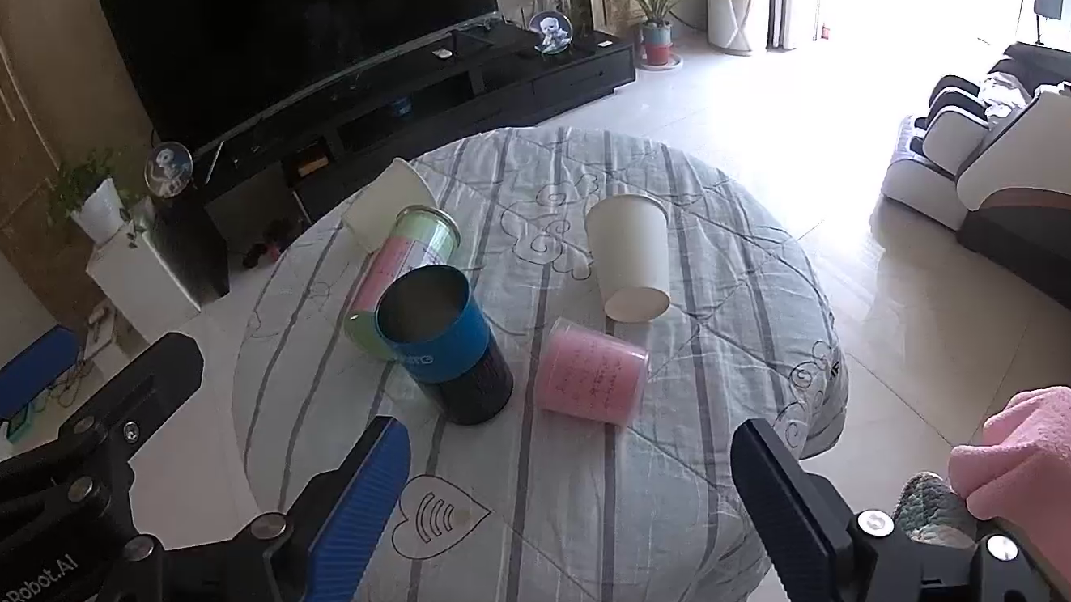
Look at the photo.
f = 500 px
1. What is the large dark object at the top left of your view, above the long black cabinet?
It is a large flat-screen television.
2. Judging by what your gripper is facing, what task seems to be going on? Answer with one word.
Tidying
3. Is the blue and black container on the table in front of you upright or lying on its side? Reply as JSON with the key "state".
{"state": "upright"}
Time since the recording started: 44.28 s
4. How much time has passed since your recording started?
44.28 seconds
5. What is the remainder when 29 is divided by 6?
The remainder is 5.
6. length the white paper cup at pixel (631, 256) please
approximately 106 mm
